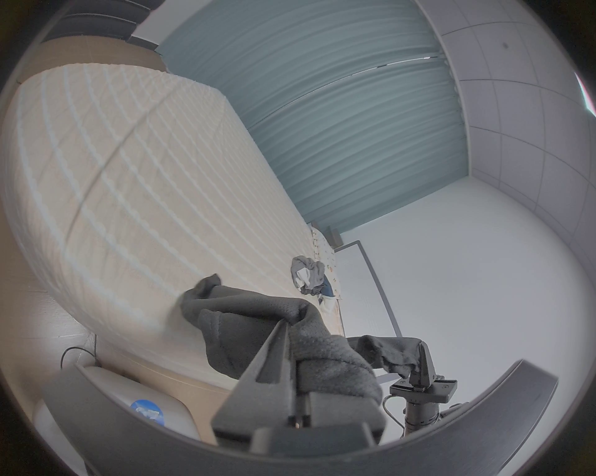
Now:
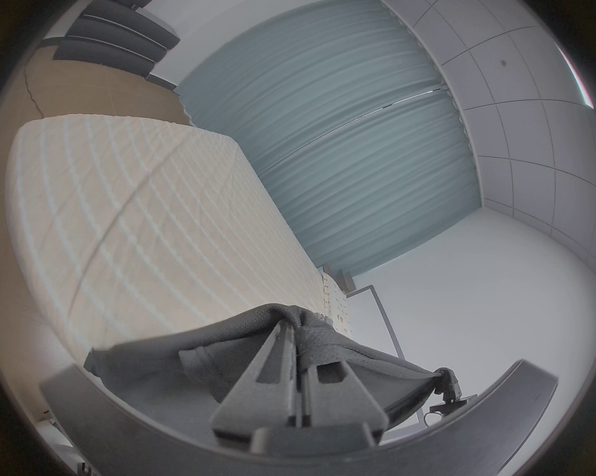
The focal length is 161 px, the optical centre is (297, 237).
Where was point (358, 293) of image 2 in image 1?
[345, 248]
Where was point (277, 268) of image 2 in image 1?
[271, 214]
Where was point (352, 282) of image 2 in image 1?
[339, 238]
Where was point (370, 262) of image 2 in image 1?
[357, 220]
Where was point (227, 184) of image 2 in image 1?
[219, 132]
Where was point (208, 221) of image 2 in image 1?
[204, 161]
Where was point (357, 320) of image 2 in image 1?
[345, 272]
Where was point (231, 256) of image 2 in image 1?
[227, 195]
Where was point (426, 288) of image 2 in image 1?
[410, 244]
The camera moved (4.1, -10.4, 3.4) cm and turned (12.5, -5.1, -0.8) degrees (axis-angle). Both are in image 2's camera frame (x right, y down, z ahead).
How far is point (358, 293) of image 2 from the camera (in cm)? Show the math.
Same point in image 1: (345, 248)
Lens distortion: small
Corrected for the turn = (345, 248) rotated by (-12.5, 5.1, 0.8) degrees = (363, 286)
Shift in y = 286 − 293 = -7 px, too small to triangulate
Depth by eye ≈ 173.7 cm
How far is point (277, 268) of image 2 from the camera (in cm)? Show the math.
Same point in image 1: (271, 214)
Lens distortion: small
Corrected for the turn = (271, 214) rotated by (-12.5, 5.1, 0.8) degrees = (286, 249)
Shift in y = 249 − 268 = -19 px
Pixels from centre = 249 − 237 = 12 px
Depth = (focal length × move down − pixels from centre × move ahead) ÷ shift = (161 × (-10.4) − 12 × 3.4) ÷ (-19) = (-1674.4 − 40.8) ÷ (-19) = -1715.2 ÷ (-19) = 90.3 cm
